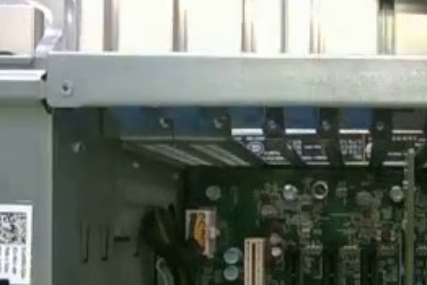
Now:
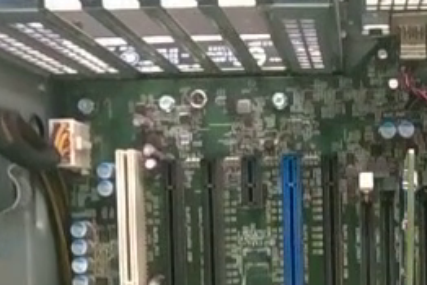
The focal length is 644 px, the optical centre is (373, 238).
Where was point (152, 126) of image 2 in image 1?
[275, 214]
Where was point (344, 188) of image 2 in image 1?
out of view
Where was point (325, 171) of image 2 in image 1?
out of view
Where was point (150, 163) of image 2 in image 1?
[276, 251]
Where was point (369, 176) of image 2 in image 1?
out of view
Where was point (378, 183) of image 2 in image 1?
out of view
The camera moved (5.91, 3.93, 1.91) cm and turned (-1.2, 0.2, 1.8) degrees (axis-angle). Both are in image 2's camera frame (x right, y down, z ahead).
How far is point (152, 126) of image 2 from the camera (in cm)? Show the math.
Match in image 1: (275, 214)
Lens distortion: small
With the camera's turn undone = (275, 214) rotated by (1.2, -0.2, -1.8) degrees = (272, 204)
Disparity in x = 272 − 152 = 120 px
Pixels from centre = 272 − 373 = -101 px
Depth = (focal length × move right − pixels from centre × move ahead) / disparity = (644 × 5.91 − (-101) × 1.91) / 120 = (3806.04 − (-192.91)) / 120 = 3998.95 / 120 = 33.3 cm
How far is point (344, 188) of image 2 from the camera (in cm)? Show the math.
Match in image 1: out of view, so can't triangulate
Depth ≈ 33.4 cm
